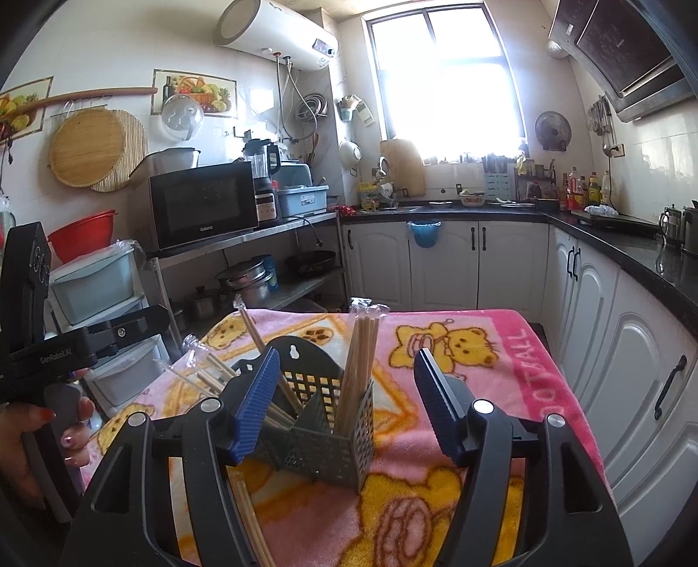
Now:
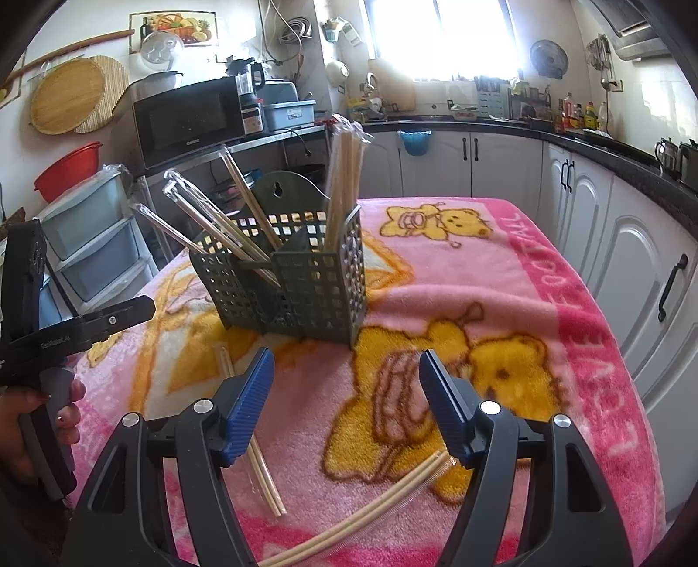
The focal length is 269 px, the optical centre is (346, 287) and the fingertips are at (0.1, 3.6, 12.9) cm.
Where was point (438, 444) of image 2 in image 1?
out of view
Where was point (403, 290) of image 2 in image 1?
[408, 437]
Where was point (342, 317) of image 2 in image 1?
[351, 474]
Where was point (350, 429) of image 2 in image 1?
[355, 560]
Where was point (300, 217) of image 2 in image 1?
[315, 379]
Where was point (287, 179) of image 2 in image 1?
[304, 344]
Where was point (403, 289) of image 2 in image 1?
[408, 436]
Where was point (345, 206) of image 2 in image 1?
[359, 383]
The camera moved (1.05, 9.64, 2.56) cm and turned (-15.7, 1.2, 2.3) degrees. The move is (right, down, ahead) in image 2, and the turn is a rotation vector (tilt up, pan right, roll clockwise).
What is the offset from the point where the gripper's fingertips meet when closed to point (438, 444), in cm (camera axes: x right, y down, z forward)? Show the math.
Match in image 1: out of view, so can't triangulate
Estimated depth: about 16.5 cm
Right of the camera: about 6.8 cm
Down from the camera: about 11.7 cm
From the fingertips = (right, down, depth) - fingertips = (6.8, 11.7, 16.5) - (0.1, 3.6, 12.9) = (6.7, 8.1, 3.6) cm
If I closed now, would that point be between the fingertips? no
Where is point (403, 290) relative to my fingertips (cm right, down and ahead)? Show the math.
Match in image 1: (408, 437)
Lens distortion: too large to triangulate
Estimated depth: about 30.8 cm
Right of the camera: about 6.7 cm
Down from the camera: about 0.4 cm
From the fingertips = (right, down, depth) - fingertips = (6.7, 0.4, 30.8) - (0.1, 3.6, 12.9) = (6.6, -3.2, 17.9) cm
If I closed now, would that point be between the fingertips? no
